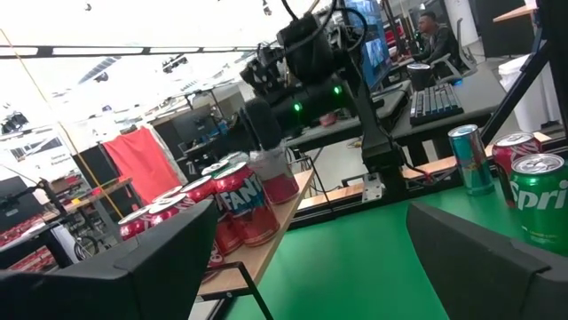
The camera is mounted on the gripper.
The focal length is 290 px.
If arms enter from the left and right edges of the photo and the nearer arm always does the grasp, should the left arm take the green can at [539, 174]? No.
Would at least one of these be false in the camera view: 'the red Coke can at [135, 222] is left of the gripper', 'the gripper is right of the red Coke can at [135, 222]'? No.
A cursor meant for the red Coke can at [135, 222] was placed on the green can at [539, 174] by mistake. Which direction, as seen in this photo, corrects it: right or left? Left.
